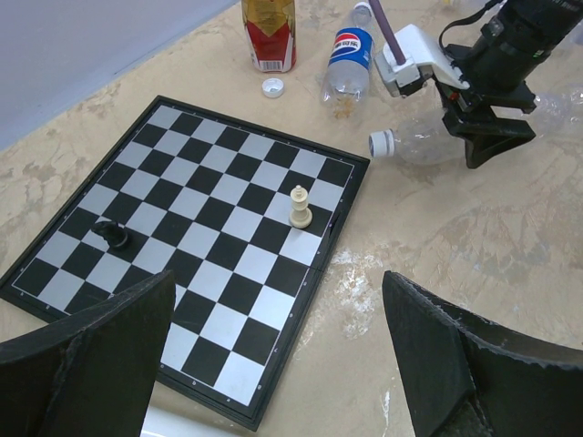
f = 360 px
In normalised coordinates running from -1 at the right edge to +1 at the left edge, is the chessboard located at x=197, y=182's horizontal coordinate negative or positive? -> Positive
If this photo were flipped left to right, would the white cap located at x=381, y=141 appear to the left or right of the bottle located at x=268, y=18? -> Left
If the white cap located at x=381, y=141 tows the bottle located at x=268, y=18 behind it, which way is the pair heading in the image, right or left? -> Right
